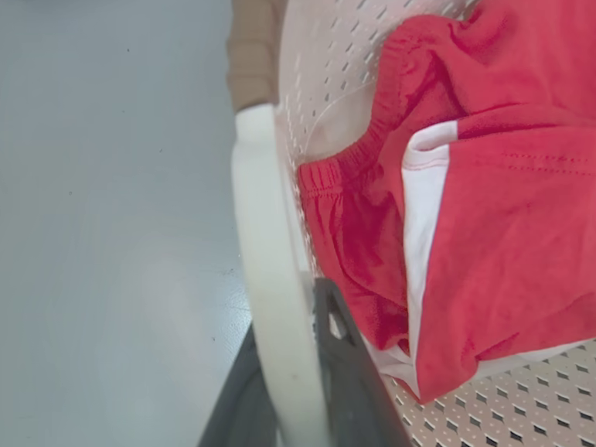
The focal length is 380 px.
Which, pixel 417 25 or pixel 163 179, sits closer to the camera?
pixel 417 25

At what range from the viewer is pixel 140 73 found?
0.220 meters

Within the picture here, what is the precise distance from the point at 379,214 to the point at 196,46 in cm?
14.3

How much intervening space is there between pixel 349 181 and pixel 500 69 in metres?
0.083

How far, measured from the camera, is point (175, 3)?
0.721 feet

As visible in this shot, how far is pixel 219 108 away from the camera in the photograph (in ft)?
0.725

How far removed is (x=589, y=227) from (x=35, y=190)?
0.920 ft

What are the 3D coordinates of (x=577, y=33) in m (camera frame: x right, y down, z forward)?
(0.119, -0.081, 0.154)

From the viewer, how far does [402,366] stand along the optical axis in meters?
0.200

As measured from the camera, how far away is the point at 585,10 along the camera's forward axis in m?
0.153

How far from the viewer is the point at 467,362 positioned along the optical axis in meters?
0.176

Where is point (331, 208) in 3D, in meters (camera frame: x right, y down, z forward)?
(0.017, -0.008, 0.190)

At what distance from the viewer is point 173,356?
225mm

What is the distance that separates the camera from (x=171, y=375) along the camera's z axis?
0.225 metres

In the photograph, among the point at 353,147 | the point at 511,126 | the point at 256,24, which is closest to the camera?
the point at 256,24

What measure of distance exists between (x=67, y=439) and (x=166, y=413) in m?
0.064

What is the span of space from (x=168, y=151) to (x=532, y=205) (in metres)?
0.188

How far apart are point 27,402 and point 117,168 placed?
0.153 metres

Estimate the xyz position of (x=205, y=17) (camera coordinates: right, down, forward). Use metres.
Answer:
(-0.054, -0.120, 0.220)

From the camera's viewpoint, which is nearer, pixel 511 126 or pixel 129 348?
pixel 511 126

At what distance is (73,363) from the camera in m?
0.224

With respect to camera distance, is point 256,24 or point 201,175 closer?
point 256,24

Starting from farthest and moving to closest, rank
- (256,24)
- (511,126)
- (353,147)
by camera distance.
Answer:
(353,147) → (511,126) → (256,24)
